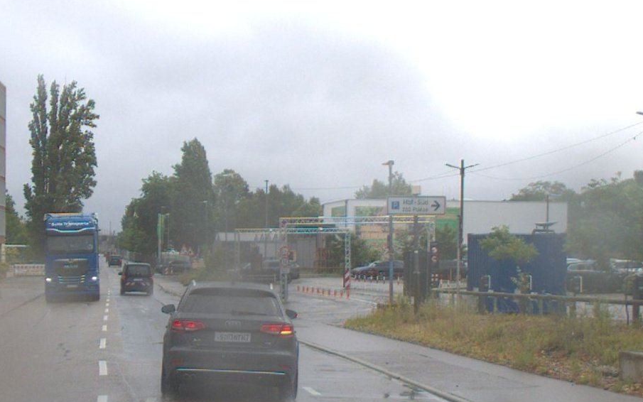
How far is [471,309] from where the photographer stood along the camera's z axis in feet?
95.3

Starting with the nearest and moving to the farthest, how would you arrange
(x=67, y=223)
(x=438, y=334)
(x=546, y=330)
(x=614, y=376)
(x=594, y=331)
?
(x=614, y=376)
(x=594, y=331)
(x=546, y=330)
(x=438, y=334)
(x=67, y=223)

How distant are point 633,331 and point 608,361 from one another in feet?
8.31

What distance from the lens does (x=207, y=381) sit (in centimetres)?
1362

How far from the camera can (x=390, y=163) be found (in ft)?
115

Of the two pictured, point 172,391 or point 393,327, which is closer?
point 172,391

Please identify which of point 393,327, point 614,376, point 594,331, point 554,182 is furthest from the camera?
point 554,182

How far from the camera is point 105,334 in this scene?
87.6 feet

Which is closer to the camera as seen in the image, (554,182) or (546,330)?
(546,330)

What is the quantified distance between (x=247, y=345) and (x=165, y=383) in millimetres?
1085

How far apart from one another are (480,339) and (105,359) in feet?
24.6

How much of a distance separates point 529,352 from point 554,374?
1631 millimetres

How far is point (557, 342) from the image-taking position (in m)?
20.5

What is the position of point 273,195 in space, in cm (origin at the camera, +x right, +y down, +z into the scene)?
(-127, -13, 3082)

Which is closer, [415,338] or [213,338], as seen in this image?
[213,338]

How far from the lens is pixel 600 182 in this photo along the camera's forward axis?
23.1m

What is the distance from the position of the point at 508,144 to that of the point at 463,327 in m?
7.68

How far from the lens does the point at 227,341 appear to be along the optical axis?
1362 centimetres

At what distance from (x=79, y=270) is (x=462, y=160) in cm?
2683

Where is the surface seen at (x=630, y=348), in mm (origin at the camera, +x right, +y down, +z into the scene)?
(4516, 2072, 17183)

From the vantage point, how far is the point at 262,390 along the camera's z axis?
538 inches

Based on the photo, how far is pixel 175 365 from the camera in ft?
44.4

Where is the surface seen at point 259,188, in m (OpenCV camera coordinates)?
(-1.66, -0.32, 30.89)
